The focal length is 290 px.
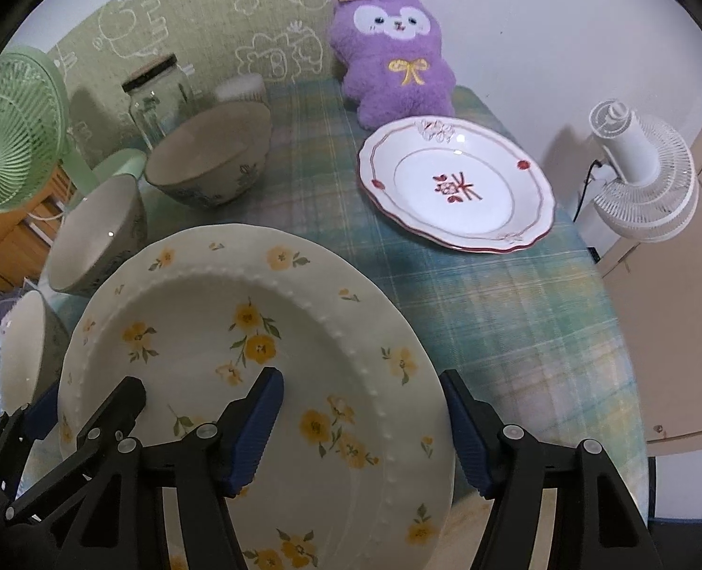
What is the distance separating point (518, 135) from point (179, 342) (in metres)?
0.650

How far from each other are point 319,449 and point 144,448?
7.2 centimetres

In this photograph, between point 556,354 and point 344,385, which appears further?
point 556,354

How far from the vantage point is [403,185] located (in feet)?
0.795

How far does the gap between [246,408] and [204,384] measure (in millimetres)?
55

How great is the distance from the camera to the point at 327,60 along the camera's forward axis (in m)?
0.333

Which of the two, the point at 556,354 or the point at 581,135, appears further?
the point at 581,135

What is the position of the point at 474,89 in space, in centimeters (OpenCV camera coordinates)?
(20.9, -34.1, 38.5)

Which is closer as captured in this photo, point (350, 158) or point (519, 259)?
point (519, 259)

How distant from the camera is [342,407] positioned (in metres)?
0.106

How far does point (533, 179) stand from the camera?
219 mm

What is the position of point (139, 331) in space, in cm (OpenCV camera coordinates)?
(-10.8, 2.2, 11.8)

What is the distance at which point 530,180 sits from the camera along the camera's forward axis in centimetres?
22.1

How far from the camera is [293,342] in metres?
0.118

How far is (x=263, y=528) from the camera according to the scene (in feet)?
0.323

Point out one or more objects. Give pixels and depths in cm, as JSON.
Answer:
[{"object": "red-trimmed plate", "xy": [455, 188], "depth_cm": 24.3}, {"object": "yellow-flowered plate", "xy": [210, 334], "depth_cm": 12.7}]

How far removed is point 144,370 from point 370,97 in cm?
31.7

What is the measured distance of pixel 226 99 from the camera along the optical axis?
0.813 ft
